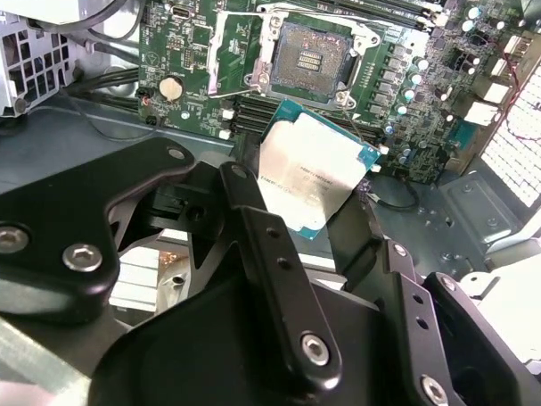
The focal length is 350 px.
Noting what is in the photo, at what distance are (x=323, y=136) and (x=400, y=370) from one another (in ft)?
0.29

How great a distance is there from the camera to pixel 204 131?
13.37 inches

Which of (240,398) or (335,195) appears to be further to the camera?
(335,195)

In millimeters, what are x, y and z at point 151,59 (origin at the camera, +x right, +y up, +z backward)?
(-102, 124, -302)

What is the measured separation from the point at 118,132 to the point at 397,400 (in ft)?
1.02

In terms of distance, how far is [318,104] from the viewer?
1.044 feet

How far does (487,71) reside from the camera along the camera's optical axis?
0.946 feet

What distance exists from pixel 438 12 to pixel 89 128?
30.4 cm

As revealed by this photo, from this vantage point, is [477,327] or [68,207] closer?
[68,207]

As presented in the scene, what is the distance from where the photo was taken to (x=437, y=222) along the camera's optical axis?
0.30m

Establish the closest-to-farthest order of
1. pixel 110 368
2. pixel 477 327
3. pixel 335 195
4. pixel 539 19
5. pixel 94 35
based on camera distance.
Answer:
1. pixel 110 368
2. pixel 477 327
3. pixel 335 195
4. pixel 539 19
5. pixel 94 35

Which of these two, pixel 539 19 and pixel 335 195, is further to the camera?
pixel 539 19

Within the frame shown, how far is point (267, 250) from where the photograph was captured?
0.08 meters

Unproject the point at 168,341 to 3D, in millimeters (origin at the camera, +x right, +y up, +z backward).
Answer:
(-17, -23, -60)

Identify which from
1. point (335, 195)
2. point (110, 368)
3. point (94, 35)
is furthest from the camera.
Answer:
point (94, 35)

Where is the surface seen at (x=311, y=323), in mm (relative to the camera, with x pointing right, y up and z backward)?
(8, -23, -67)

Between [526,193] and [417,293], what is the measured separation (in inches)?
8.34

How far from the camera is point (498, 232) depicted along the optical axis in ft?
0.80

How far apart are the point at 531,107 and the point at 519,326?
164 millimetres

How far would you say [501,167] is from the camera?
278 mm

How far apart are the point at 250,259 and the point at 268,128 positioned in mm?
74

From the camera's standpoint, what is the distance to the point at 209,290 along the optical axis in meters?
0.07

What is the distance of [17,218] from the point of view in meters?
0.06
